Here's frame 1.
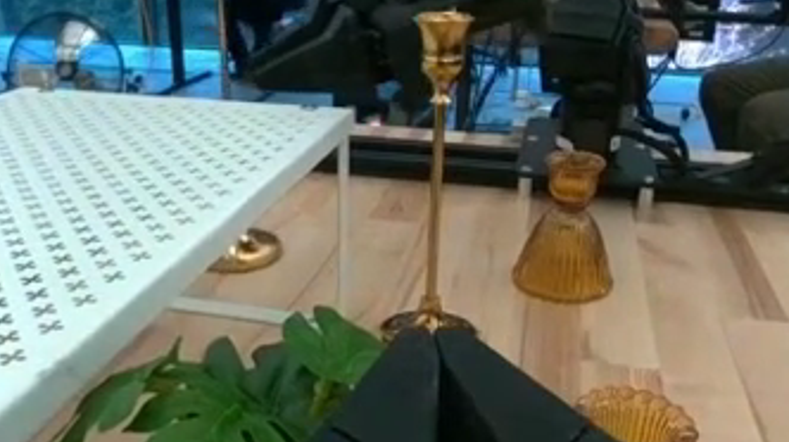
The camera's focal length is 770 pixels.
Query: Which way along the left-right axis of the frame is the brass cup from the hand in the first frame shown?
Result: right
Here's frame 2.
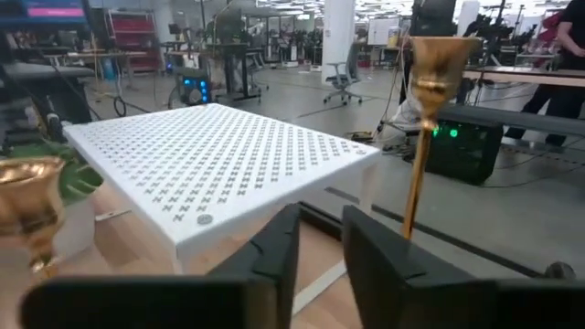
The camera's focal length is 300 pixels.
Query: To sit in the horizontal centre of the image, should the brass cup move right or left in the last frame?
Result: right
